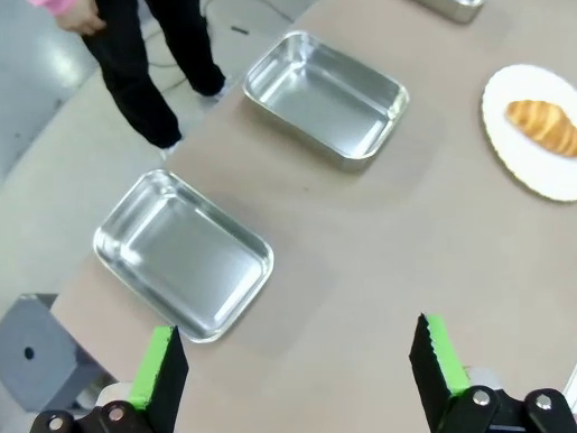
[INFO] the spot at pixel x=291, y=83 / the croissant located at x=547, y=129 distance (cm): 36.4
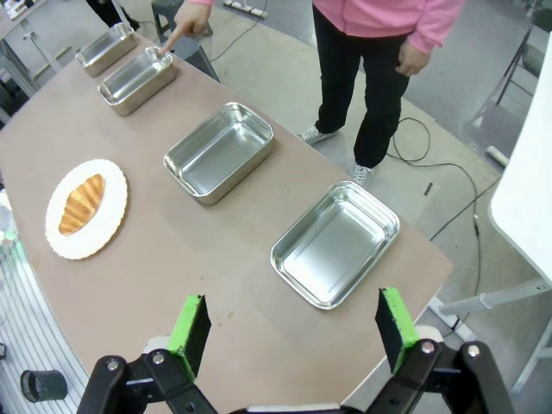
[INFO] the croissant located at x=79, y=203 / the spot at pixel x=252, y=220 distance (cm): 34.6
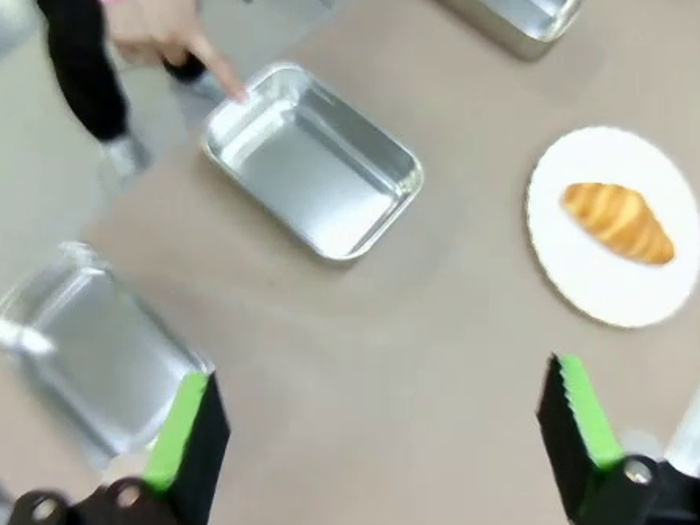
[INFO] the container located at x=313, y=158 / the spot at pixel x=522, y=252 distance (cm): 23.1
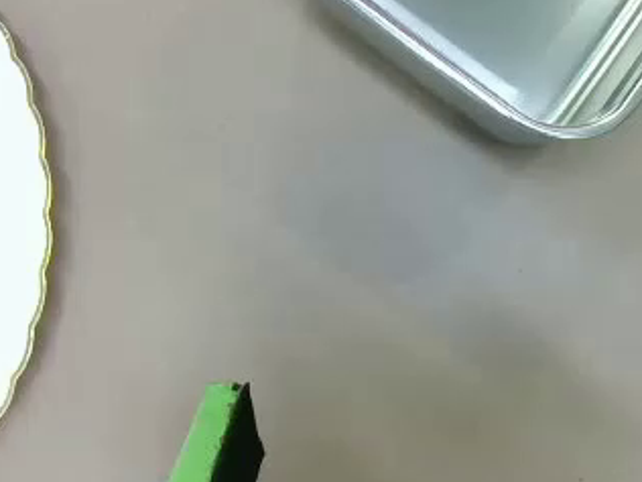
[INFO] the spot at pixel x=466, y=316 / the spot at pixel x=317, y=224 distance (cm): 6.1
